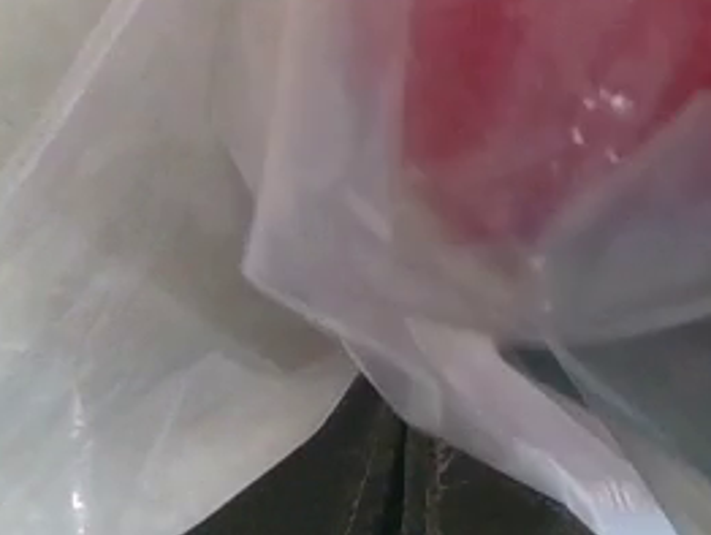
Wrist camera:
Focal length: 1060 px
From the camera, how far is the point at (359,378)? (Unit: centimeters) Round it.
13 centimeters
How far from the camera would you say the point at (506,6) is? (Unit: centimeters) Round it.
11 centimeters
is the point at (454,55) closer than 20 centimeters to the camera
Yes
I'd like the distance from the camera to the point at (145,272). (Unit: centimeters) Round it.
13 centimeters
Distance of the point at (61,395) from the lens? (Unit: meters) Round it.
0.14 meters
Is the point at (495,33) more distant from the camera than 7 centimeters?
Yes
